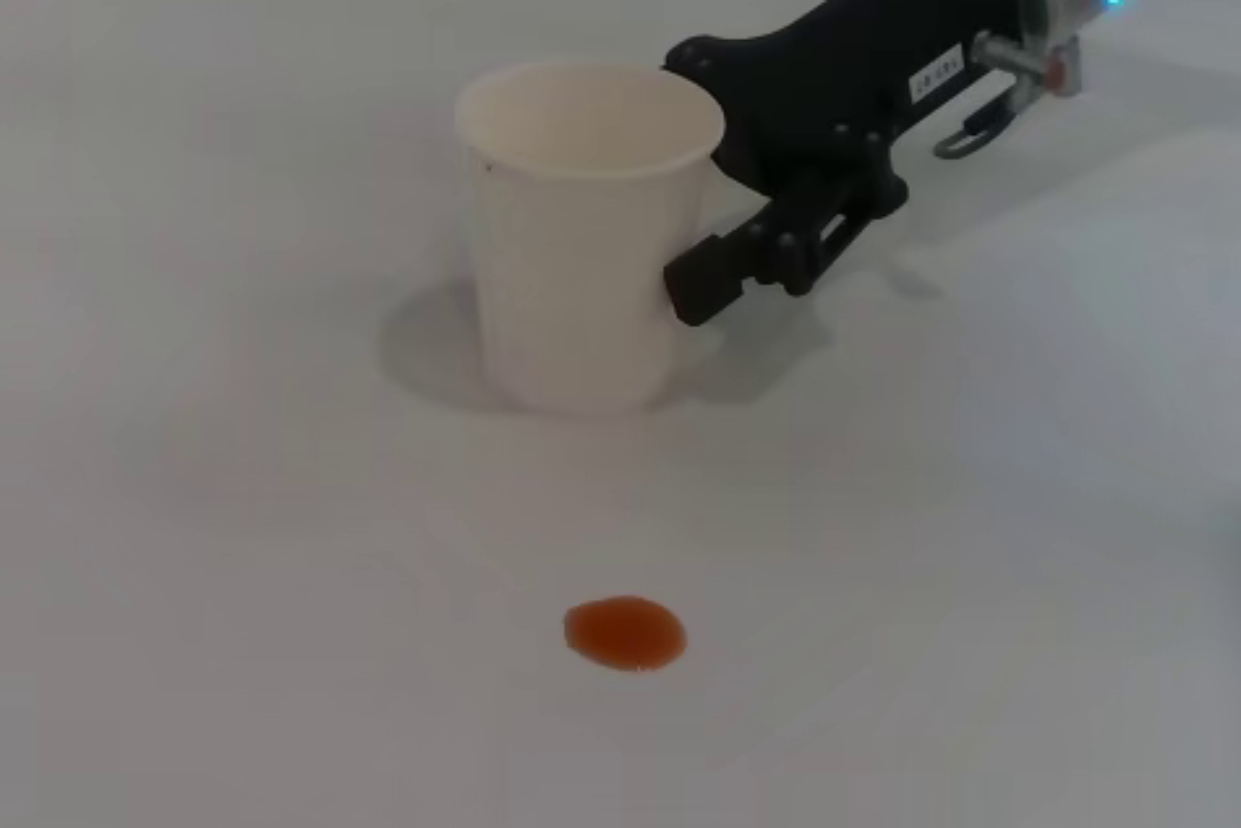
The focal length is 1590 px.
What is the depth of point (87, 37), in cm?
65.7
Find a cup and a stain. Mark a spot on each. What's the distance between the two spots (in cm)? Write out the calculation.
Cup: at (589, 244), depth ≈ 40.9 cm
Stain: at (623, 636), depth ≈ 36.5 cm
Difference in the image plane ≈ 9.0 cm
Depth difference = 40.9 − 36.5 = 4.4 cm
Total distance = √(difference in the image plane² + depth difference²) = √(9.0² + 4.4²) = 10.0 cm
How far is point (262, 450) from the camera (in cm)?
41.9
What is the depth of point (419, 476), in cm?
41.3
